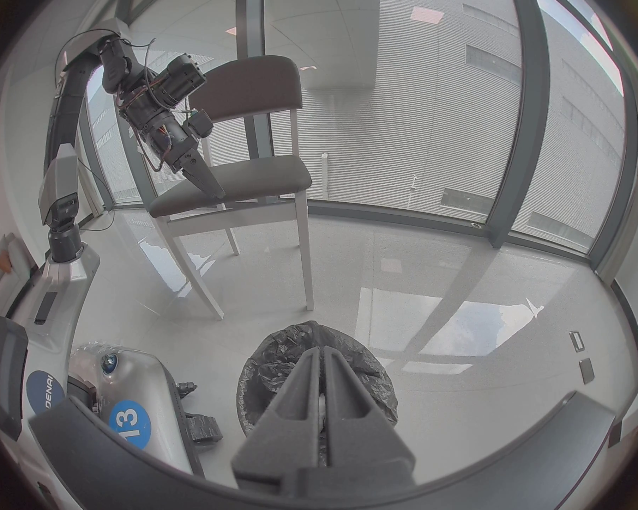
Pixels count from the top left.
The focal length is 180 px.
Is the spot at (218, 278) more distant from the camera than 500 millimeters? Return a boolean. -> true
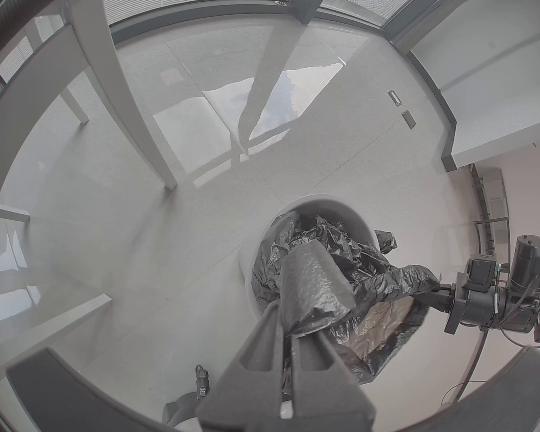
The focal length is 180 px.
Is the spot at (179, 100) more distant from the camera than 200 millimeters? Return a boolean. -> true
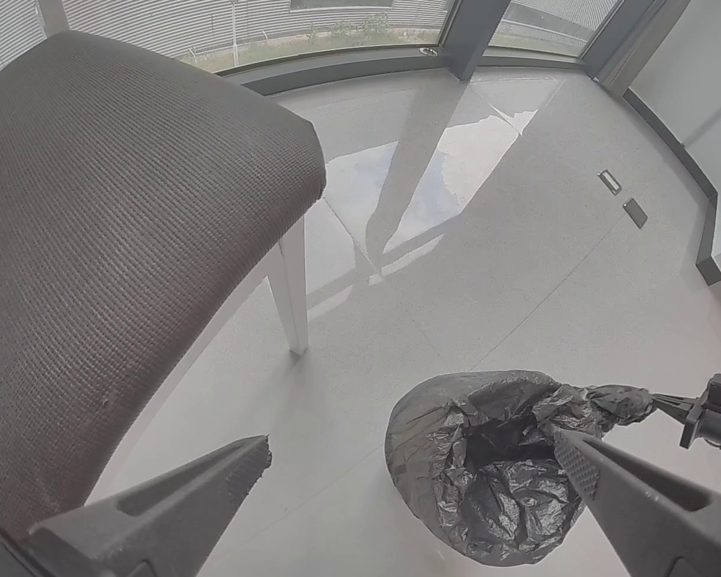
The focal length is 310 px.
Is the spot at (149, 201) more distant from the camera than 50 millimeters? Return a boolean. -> true
